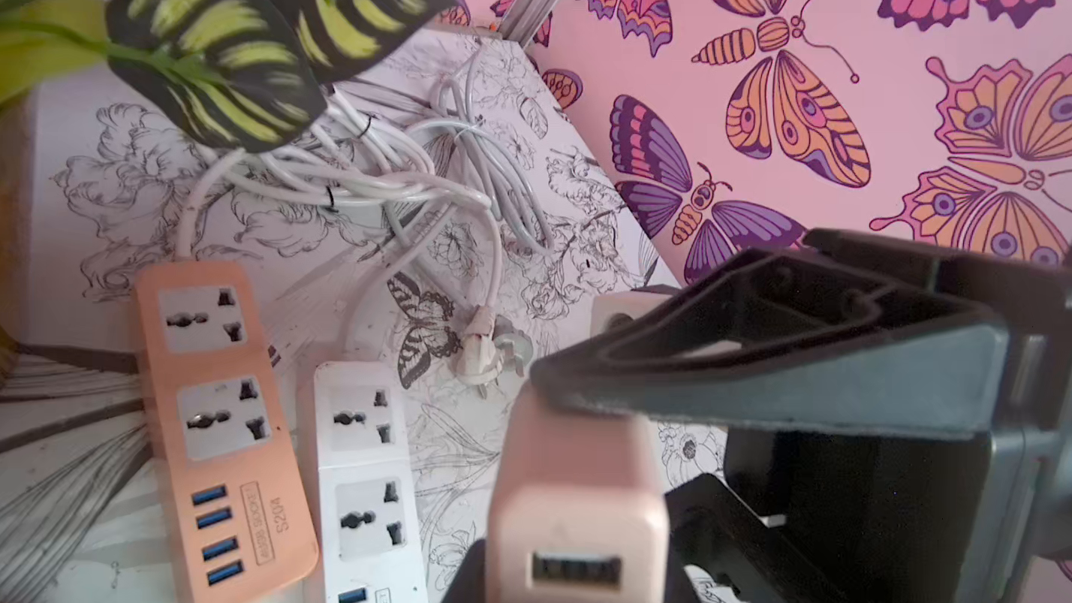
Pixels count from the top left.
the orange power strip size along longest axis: 158 millimeters
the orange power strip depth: 224 millimeters
